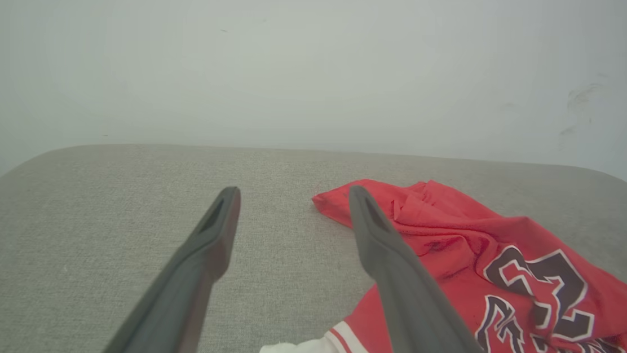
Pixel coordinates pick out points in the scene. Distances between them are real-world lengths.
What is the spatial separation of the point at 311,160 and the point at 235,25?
0.300 meters

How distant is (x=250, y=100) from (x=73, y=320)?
476 mm

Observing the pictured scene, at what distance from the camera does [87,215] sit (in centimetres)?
28.4

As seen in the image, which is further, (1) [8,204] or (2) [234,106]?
(2) [234,106]

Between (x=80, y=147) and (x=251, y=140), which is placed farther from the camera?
(x=251, y=140)

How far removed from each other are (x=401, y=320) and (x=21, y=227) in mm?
377

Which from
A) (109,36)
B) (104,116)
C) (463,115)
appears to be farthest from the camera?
(463,115)

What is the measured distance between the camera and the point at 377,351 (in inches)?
7.20

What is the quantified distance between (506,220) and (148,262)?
0.330 m

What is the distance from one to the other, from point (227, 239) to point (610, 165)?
114.9cm

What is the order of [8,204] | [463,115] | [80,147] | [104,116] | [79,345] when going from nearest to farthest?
[79,345] < [8,204] < [80,147] < [104,116] < [463,115]

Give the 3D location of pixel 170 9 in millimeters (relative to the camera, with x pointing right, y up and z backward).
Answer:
(-259, 302, -480)

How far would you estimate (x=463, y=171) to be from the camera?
460 millimetres

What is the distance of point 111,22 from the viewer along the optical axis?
47.8cm

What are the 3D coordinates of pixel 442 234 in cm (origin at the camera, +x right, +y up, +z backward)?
(11.9, -5.3, -25.8)

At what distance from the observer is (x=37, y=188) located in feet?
1.046

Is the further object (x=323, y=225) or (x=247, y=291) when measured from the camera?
(x=323, y=225)

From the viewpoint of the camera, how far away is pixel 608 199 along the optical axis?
44.4 cm

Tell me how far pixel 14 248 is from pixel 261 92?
45.2 centimetres

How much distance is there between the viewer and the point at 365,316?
21.0 cm

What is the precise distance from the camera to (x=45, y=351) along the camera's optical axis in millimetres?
174

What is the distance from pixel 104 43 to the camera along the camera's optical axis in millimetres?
495

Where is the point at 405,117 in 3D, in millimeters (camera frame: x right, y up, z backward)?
(211, 137, -644)
